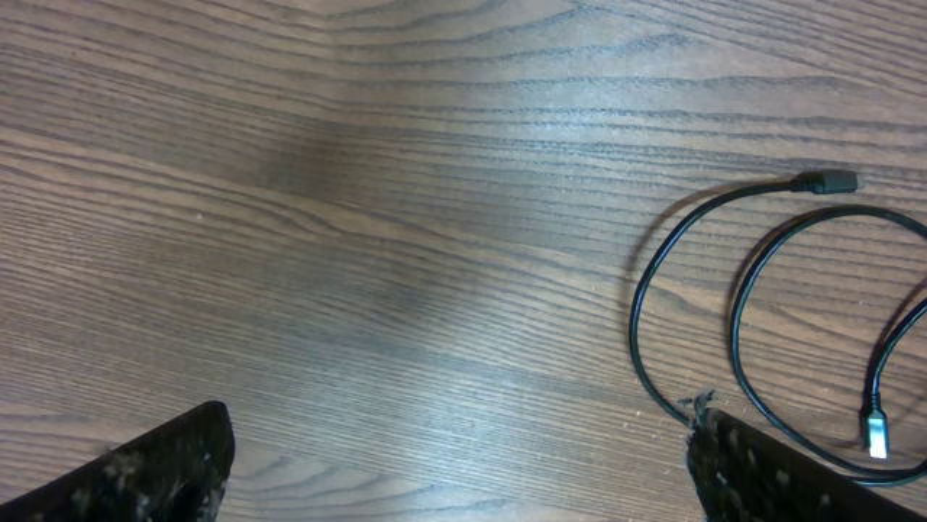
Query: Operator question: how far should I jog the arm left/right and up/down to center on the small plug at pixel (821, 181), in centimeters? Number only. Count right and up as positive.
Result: +18.7, +0.2
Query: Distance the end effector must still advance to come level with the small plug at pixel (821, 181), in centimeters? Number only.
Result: 16.8
